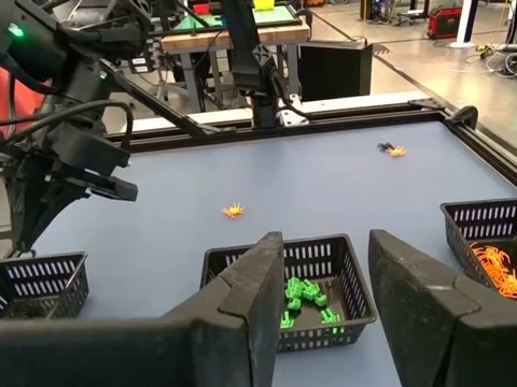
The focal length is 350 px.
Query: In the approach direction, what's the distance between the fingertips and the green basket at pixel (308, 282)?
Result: Approximately 0.232 metres
